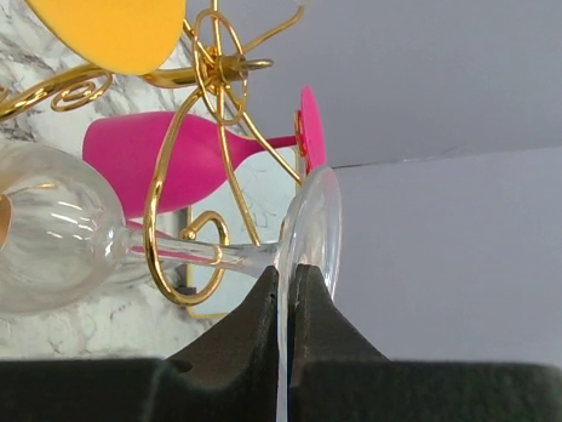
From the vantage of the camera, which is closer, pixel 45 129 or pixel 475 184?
pixel 45 129

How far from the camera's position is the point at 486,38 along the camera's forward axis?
0.748 meters

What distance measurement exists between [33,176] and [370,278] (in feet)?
2.848

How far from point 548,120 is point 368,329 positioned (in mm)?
541

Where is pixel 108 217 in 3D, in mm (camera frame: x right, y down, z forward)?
(-63, 3, 179)

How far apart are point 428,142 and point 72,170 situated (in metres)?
0.928

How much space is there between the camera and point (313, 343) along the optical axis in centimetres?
8.4

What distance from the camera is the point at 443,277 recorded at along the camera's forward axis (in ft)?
3.025

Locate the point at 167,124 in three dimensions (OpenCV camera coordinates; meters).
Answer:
(-0.082, -0.063, 0.354)

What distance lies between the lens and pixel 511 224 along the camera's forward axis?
0.917 meters

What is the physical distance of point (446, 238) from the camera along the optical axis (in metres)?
0.959

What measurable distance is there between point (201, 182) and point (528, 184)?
816 mm

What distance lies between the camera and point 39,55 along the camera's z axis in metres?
0.537

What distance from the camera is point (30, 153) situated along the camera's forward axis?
0.182 meters

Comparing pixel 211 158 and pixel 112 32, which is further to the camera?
pixel 211 158

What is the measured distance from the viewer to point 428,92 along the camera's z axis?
0.876m

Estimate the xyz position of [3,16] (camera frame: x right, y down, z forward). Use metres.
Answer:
(-0.281, -0.197, 0.500)

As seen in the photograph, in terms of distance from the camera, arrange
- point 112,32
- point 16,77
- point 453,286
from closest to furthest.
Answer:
point 112,32, point 16,77, point 453,286

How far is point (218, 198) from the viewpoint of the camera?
77.1 centimetres

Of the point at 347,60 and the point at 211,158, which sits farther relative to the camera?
the point at 347,60

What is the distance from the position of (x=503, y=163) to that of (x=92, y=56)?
3.312 feet

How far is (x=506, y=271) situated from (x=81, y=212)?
34.45 inches

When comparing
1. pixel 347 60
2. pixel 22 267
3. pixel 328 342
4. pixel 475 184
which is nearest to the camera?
pixel 328 342
